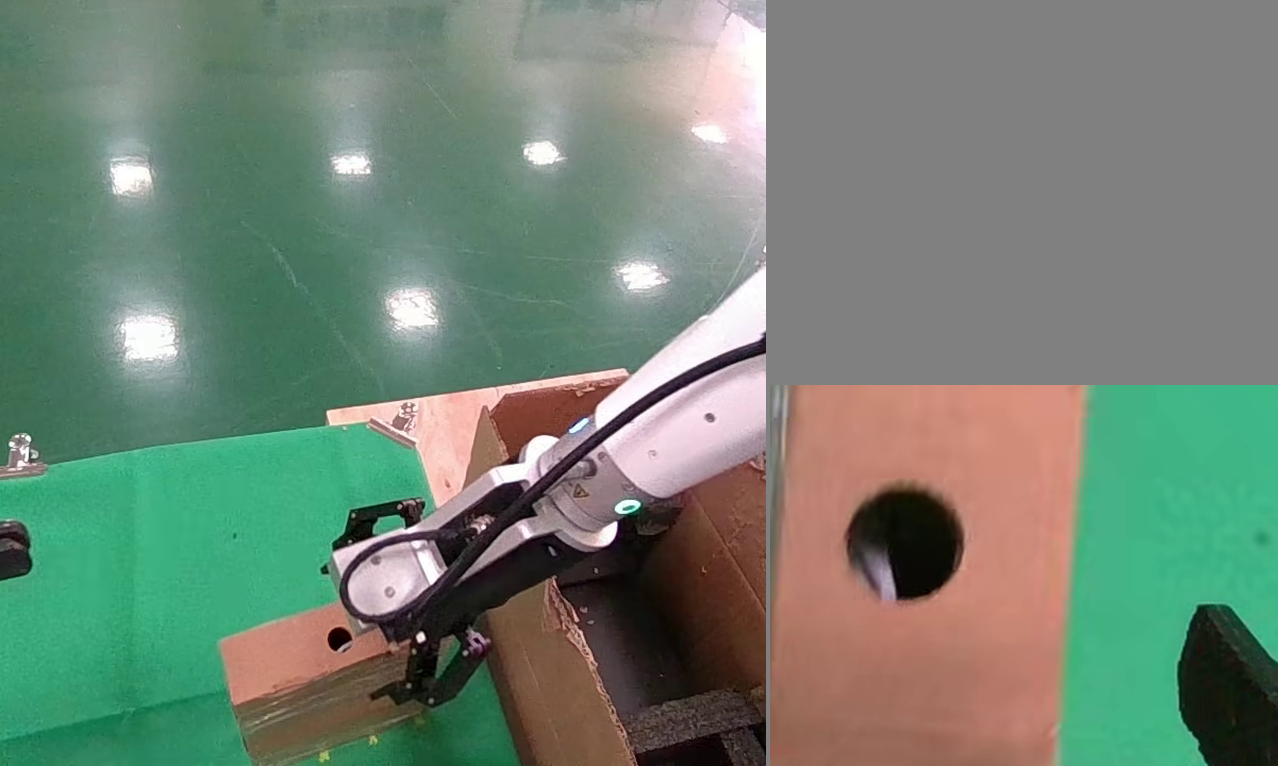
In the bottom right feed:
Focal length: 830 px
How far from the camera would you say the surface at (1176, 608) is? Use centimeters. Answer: about 44.7 cm
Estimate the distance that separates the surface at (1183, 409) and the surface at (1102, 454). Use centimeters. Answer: about 5.4 cm
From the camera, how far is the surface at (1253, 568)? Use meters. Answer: about 0.464 m
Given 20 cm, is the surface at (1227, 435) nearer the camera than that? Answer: no
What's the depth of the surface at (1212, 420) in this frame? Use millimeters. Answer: about 464 mm
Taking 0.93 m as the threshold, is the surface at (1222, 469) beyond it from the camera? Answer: no
